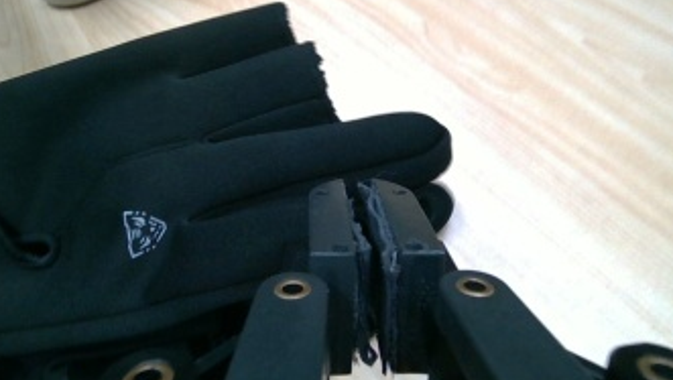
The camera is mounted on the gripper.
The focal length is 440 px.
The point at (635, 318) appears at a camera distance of 18 cm.
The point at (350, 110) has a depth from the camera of 24 cm.
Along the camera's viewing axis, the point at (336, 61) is 27 cm out.
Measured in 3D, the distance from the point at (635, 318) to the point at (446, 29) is 19 cm.
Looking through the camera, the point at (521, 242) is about 19 cm away.
